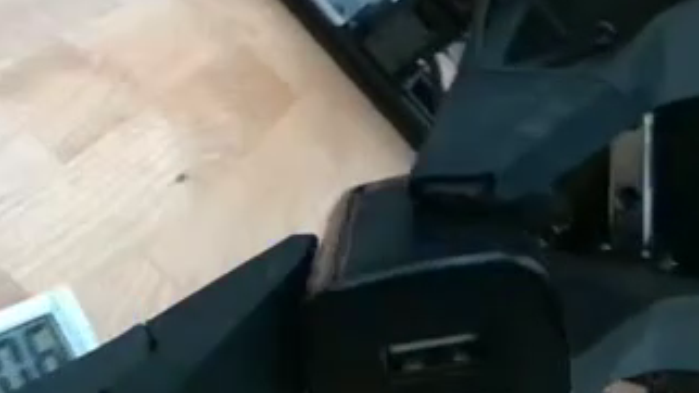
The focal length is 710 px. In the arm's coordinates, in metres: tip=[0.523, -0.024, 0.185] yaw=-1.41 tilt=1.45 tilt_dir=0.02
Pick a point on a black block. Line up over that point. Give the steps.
Black block: at (435, 385)
Spot straight below the gripper: below the image
Error right in the image: about -0.008 m
Error up in the image: about -0.026 m, after correcting for the viewing angle (in raw pixels, the point is above the landing spot)
Image right, in the arm's axes = (cos(yaw), sin(yaw)) = (cos(-1.41), sin(-1.41)) = (0.160, -0.987)
Image up, in the arm's axes = (-sin(yaw), cos(yaw)) = (0.987, 0.160)
Move = error right * image right + error up * image up = -0.008 * (0.160, -0.987) + (-0.026) * (0.987, 0.160) = (-0.027, 0.004) m
Goal = tip + move = (0.523, -0.024) + (-0.027, 0.004) = (0.496, -0.020) m
Distance to move = sqrt((-0.027)^2 + 0.004^2) = 0.027 m
Lined up to begin with (within 0.02 m)? 0.027 >= 0.02, so no
